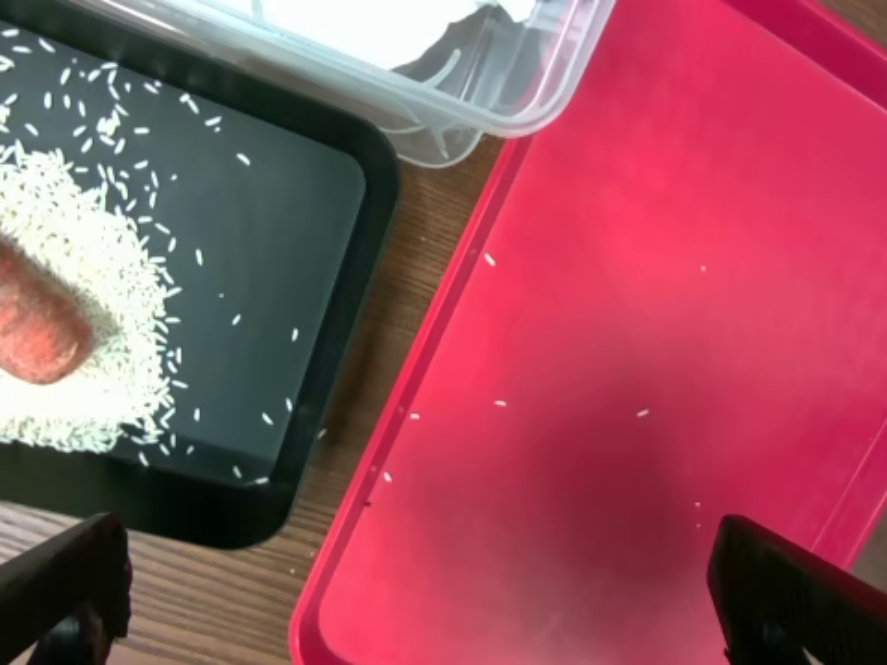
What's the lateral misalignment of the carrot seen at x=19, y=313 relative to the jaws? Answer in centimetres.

Left 14.9 centimetres.

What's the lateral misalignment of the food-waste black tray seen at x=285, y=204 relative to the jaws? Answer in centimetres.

Left 6.1 centimetres.

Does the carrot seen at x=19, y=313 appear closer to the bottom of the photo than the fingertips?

No.

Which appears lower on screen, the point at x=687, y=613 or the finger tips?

The point at x=687, y=613.

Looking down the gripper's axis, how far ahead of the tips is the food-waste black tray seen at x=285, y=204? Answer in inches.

7.6 inches.

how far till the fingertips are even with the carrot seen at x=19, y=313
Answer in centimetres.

13.0 centimetres.

